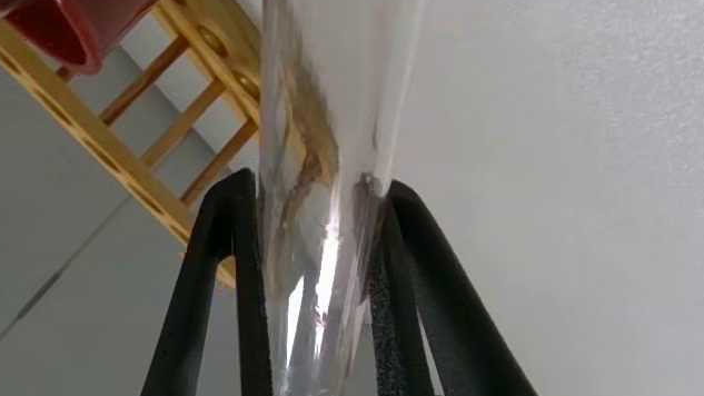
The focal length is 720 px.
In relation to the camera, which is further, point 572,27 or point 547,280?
point 547,280

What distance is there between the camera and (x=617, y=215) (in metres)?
0.250

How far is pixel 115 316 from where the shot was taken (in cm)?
55.5

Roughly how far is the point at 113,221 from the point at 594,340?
35.5 centimetres

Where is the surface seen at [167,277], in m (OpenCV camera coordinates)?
(-0.153, 0.066, 0.577)

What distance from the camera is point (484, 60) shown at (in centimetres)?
23.1

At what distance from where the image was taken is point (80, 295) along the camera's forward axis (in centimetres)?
53.5

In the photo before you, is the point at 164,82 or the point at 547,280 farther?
the point at 164,82

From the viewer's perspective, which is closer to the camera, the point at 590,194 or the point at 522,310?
the point at 590,194

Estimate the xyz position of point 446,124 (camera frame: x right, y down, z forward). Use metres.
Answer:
(0.034, -0.028, 0.279)

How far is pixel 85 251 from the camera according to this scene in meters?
0.531

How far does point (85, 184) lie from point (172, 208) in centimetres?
24.1

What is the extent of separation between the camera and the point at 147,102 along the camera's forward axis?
531mm

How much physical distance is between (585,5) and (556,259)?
0.489ft

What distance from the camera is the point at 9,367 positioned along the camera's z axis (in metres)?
0.511

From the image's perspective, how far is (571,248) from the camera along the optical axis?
0.292 m

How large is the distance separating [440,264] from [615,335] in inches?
9.83

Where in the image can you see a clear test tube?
(343, 104)
